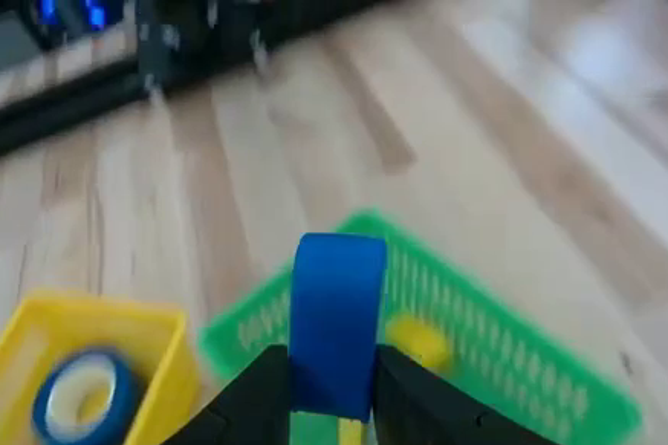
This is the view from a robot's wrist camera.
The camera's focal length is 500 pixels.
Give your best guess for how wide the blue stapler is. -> approximately 17 mm
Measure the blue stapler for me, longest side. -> approximately 37 mm
